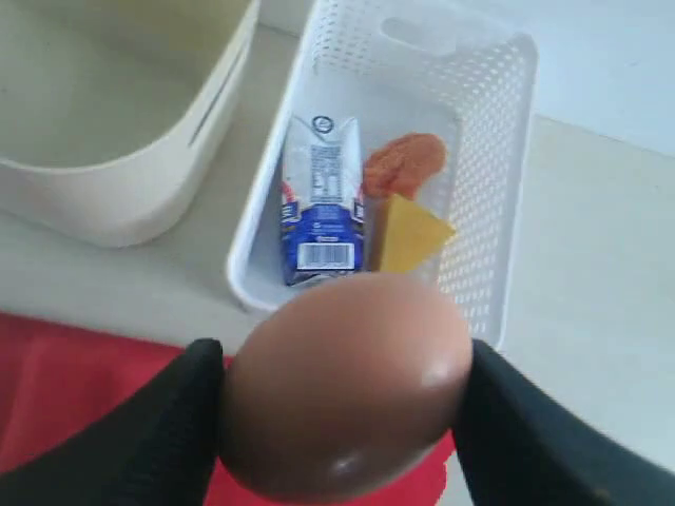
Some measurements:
[request] How much larger is the depth of point (116, 22) than that of the brown egg at pixel (347, 385) (mm)? Tell me briefly.
[reply] Point (116, 22) is farther by 274 millimeters.
[request] Which of the blue-white milk carton at pixel (322, 201) and the orange-red food at pixel (403, 162) is at the front, depth-wise? Tell me briefly.
[reply] The blue-white milk carton sits closer.
[request] Is it point (176, 416) or point (200, 267) that's closer to the camera? Tell me briefly.
[reply] Point (176, 416).
[request] Who is nearer to the camera, point (293, 374) or point (605, 103)? Tell me briefly.
[reply] Point (293, 374) is closer.
[request] Can you estimate how far the blue-white milk carton at pixel (322, 201) is from the orange-red food at pixel (403, 162) (mm)? Tell me briefly.
[reply] I'd say 77 millimeters.
[request] Tell me if point (466, 389) is beyond 200 millimeters from the camera. Answer yes or no.
[reply] No.
